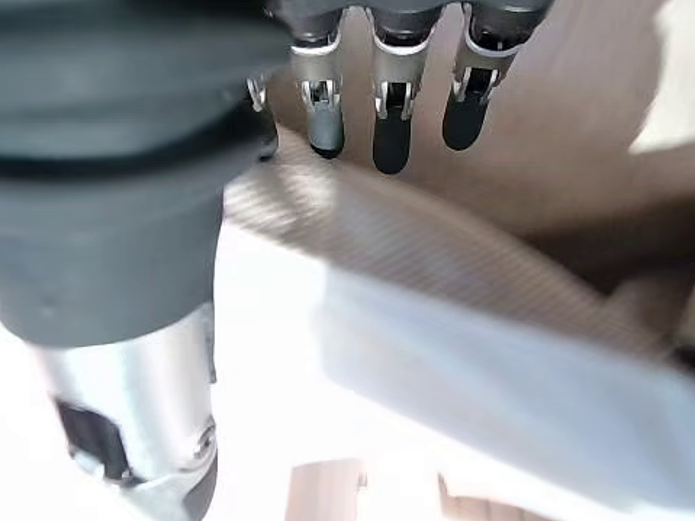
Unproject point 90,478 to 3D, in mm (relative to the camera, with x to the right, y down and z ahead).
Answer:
(-61, 52, 106)

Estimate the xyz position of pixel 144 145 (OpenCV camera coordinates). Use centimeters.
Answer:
(-2.9, -1.6, 6.5)

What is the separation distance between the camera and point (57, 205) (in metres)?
0.064

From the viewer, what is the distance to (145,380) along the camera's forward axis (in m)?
0.093

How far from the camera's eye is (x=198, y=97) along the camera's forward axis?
0.219 ft

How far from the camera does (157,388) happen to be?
9.5 centimetres

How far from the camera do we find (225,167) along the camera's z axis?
0.246 ft

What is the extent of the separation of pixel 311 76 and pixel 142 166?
110 mm

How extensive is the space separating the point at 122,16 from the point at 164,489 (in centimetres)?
10.5

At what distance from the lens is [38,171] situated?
0.063 m

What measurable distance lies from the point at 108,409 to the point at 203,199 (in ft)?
0.172

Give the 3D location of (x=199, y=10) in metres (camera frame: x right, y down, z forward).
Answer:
(-0.019, -0.033, 0.061)

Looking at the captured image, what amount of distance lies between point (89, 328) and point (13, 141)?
0.035 metres

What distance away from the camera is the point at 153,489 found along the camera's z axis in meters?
0.110

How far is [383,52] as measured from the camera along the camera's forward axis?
0.153m

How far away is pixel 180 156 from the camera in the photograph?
6.9cm

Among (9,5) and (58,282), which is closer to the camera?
(9,5)

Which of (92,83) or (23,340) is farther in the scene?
(23,340)

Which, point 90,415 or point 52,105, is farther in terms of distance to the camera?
point 90,415

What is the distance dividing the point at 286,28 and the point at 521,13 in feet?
0.200
